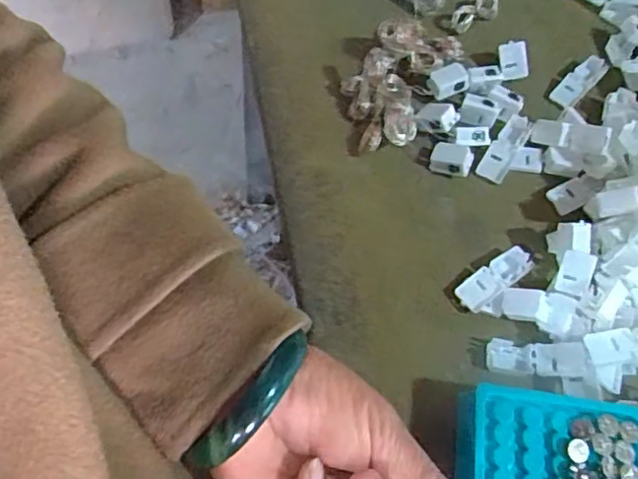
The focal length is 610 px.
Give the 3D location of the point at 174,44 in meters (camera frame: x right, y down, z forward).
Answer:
(-0.313, -0.422, 1.317)

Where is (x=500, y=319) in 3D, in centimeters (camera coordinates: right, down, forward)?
(11.3, 5.0, 37.8)

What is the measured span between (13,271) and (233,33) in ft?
4.163

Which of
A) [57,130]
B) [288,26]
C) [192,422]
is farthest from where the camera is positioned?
[288,26]

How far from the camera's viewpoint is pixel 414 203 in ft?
1.342

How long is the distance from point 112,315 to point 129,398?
3.6cm

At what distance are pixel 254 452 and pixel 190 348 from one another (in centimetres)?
4.9

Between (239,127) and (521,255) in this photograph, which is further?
(239,127)

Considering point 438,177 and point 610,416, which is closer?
point 610,416

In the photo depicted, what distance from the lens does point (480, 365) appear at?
0.364m

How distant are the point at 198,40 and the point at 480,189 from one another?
3.528 ft

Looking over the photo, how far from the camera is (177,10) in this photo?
1.482m

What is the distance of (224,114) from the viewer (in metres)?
1.314

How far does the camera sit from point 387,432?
0.242 m

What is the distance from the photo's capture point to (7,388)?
0.175m

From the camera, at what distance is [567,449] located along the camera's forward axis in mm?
313

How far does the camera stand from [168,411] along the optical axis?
0.245 meters

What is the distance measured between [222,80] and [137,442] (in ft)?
3.767

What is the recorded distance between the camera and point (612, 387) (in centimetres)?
34.3

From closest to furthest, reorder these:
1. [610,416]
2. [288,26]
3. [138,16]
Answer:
[610,416] → [288,26] → [138,16]

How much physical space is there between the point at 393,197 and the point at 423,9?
175 millimetres

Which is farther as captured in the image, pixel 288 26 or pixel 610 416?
pixel 288 26

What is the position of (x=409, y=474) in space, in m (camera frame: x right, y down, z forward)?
(0.035, 0.092, 0.239)
